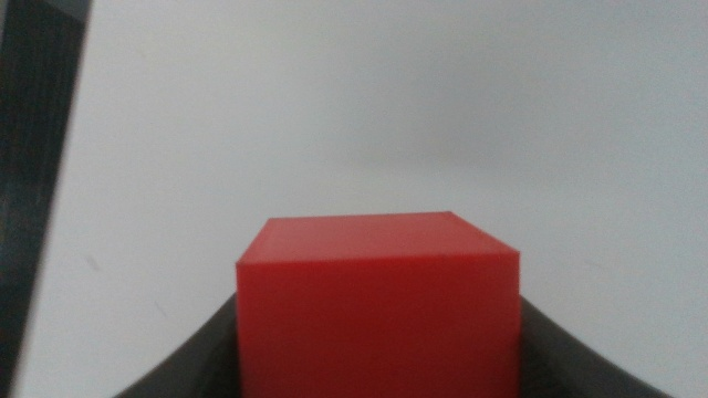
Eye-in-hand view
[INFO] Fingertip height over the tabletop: 97 millimeters.
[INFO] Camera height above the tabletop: 212 millimeters.
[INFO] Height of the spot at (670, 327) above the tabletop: 0 millimeters.
